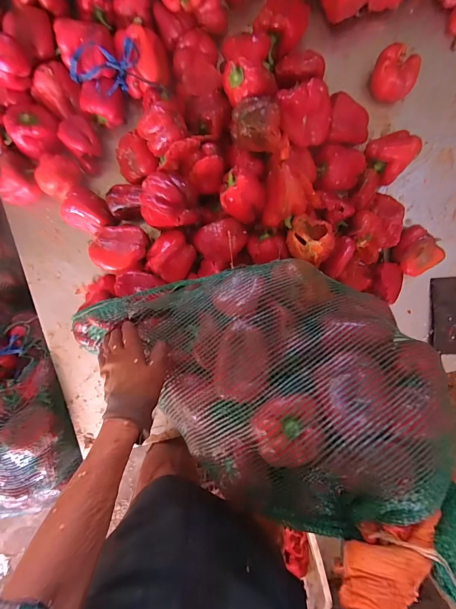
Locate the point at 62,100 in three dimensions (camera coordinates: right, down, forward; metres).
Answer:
(-0.318, -0.391, 0.591)

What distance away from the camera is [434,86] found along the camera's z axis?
25.00 inches

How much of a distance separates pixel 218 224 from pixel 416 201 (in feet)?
1.448

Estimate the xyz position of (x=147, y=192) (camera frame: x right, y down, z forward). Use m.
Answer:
(-0.136, -0.190, 0.523)

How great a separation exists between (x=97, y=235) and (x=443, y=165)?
724mm

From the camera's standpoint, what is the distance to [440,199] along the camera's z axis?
26.37 inches

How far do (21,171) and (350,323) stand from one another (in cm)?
65.7

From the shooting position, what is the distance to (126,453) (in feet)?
1.258

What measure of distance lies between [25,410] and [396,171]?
0.889 meters

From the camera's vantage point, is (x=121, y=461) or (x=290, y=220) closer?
(x=121, y=461)

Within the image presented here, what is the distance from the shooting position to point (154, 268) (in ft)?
1.763

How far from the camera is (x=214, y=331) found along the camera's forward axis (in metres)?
0.454

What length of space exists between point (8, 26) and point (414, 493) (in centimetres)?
93.6

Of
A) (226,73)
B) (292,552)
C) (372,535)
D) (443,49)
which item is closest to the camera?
(372,535)

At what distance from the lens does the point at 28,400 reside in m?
0.657

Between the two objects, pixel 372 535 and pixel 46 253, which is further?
pixel 46 253

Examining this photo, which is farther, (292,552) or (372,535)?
(292,552)

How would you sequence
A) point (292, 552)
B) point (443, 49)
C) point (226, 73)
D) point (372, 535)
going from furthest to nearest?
point (292, 552)
point (443, 49)
point (226, 73)
point (372, 535)

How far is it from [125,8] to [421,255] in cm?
72.8

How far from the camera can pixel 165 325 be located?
19.06 inches

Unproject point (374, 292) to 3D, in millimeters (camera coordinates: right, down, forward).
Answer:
(307, -26, 644)

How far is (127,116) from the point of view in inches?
25.10

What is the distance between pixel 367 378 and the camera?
0.397 metres
